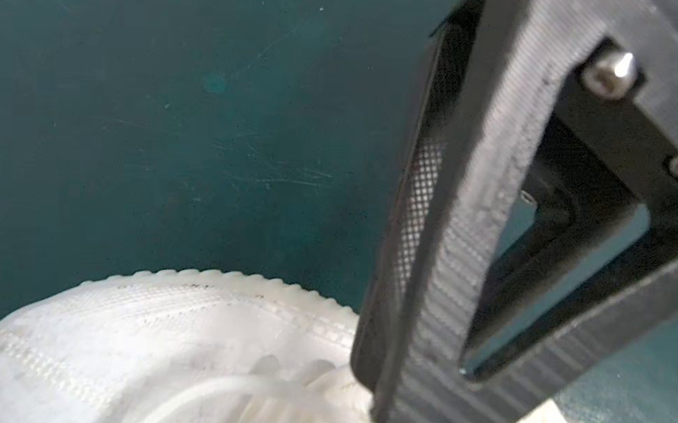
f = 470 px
the shoe at 172,358 distance from lens:
16 cm.
distance from camera to point 166,174:
24 cm.
nearer of point 327,16 and point 640,129:
Point 640,129.
